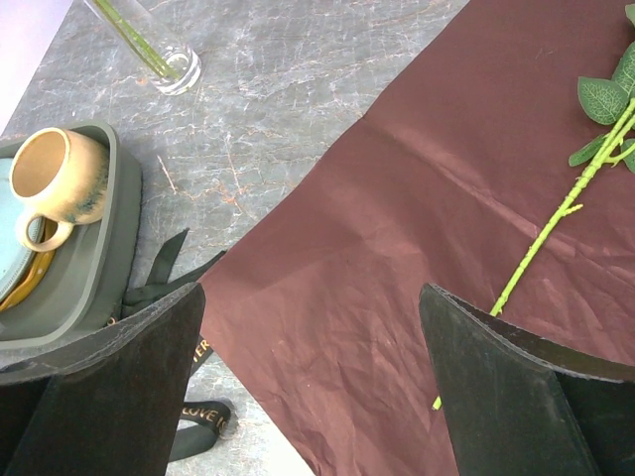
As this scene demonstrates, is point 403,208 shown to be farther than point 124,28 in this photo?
No

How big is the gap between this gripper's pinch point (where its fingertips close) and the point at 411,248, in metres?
0.203

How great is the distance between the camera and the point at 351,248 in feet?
1.149

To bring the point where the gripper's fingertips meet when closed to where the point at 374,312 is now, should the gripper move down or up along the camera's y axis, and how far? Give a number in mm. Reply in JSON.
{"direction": "down", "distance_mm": 42}

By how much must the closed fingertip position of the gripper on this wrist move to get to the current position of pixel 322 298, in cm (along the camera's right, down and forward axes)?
(0.8, 3.3, 19.6)

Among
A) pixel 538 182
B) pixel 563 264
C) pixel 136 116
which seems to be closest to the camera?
pixel 563 264

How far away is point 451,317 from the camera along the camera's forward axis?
0.115 m

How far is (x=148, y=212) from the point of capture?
1.493 ft

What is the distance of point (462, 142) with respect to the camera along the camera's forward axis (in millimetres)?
347

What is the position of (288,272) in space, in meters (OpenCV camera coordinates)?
(-0.025, 0.031, 0.360)

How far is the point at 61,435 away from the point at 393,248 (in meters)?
0.295

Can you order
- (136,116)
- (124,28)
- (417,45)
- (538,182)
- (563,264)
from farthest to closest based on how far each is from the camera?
1. (136,116)
2. (124,28)
3. (417,45)
4. (538,182)
5. (563,264)

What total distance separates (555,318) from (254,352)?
24.3cm

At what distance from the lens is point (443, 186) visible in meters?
0.341

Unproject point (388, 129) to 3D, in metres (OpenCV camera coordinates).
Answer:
(0.071, -0.107, 0.376)

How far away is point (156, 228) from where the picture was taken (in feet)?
1.454

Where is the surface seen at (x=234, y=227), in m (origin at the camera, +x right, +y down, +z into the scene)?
(-0.085, -0.012, 0.406)

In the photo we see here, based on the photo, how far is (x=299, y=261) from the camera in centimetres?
36.1

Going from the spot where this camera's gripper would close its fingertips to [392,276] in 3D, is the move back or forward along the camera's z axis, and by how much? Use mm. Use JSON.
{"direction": "forward", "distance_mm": 183}

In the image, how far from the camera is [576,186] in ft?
0.961

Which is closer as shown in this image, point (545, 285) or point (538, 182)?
point (545, 285)

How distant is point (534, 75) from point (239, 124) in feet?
0.995

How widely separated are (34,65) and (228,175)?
499mm

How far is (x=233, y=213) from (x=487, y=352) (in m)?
0.349

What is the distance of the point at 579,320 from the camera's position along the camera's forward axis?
0.903ft

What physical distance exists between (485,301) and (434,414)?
9.4 centimetres

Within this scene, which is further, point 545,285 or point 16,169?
point 16,169
